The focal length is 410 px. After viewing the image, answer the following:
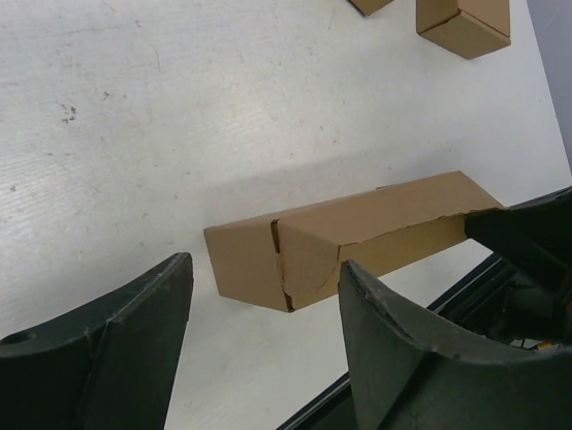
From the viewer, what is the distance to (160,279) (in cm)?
11.4

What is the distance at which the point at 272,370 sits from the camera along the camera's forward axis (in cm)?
31.3

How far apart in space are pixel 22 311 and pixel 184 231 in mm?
107

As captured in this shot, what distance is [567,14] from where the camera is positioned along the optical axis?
0.605m

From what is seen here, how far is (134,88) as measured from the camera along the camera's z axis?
0.885 feet

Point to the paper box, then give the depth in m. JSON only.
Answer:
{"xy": [362, 229], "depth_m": 0.204}

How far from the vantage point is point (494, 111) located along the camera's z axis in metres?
0.507

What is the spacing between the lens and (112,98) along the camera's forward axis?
26.1 cm

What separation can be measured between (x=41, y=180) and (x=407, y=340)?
23.6 cm

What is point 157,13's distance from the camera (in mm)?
282

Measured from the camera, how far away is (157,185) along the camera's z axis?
27.3 centimetres

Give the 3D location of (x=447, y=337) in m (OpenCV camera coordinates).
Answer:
(0.031, 0.023, 0.077)

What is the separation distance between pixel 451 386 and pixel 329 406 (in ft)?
1.055

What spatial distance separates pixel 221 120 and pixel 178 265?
194 mm

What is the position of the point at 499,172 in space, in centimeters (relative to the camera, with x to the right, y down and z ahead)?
(26.3, -5.3, 50.4)

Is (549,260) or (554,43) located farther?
(554,43)

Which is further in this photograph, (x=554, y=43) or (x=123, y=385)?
(x=554, y=43)

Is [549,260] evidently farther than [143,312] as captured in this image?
Yes
